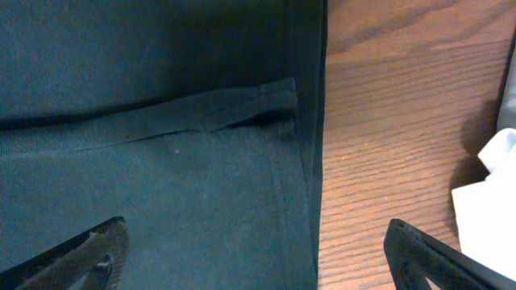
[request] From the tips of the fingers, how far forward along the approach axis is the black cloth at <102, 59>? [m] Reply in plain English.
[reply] It's 0.071 m.
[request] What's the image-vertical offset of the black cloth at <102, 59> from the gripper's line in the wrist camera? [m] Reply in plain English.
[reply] It's 0.055 m up.
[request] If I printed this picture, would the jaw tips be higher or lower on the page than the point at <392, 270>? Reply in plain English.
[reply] In the picture, the jaw tips appear higher than the point at <392, 270>.
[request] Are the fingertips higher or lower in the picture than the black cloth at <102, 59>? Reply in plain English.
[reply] The fingertips are lower in the picture.
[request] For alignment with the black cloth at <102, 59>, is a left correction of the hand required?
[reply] Yes
